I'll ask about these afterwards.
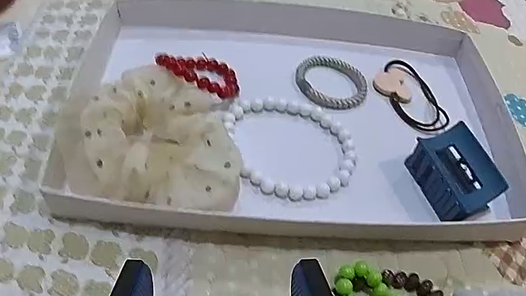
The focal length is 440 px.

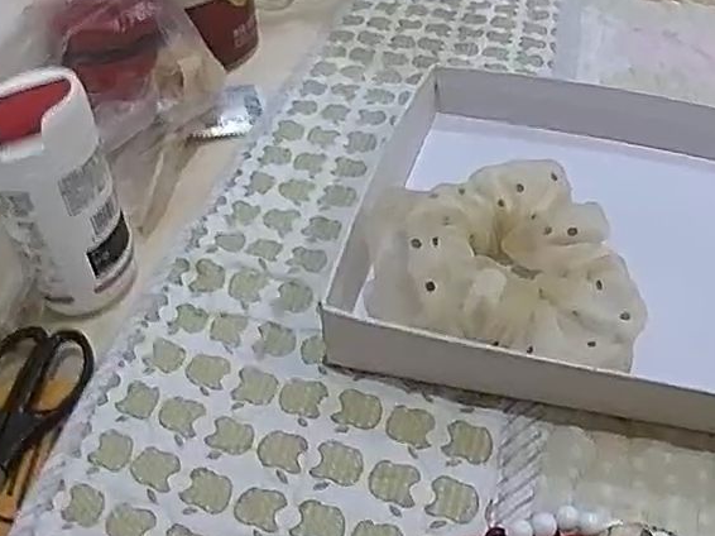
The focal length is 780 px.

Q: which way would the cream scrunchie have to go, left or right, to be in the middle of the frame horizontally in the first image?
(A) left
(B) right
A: (B) right
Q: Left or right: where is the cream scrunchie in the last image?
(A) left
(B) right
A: (B) right
